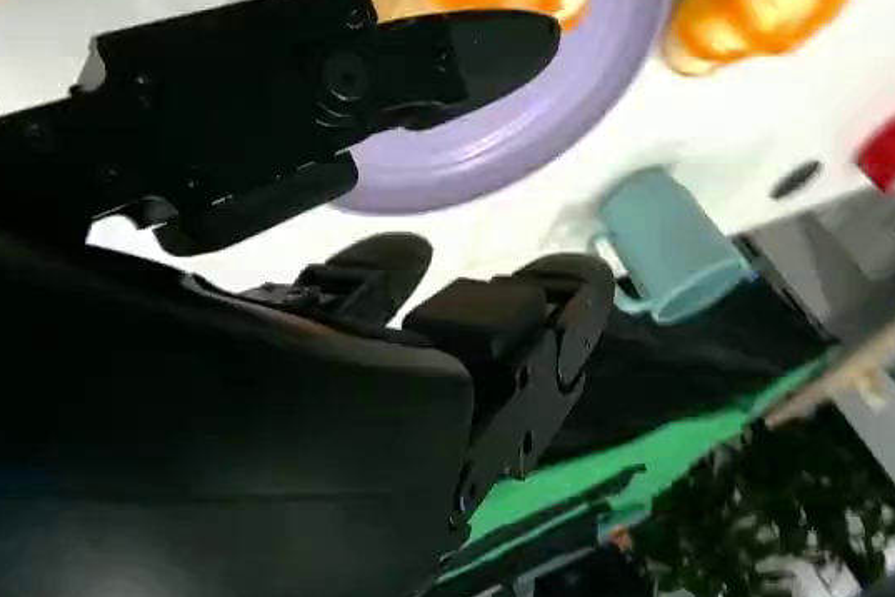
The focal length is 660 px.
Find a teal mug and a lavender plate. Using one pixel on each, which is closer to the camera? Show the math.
Teal mug: at (662, 242), depth ~ 45.7 cm
Lavender plate: at (610, 69), depth ~ 34.4 cm
Compare the depths: 34.4 < 45.7
Closer: lavender plate
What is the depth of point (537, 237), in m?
0.50
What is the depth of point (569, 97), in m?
0.35
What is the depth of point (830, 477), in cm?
371.4
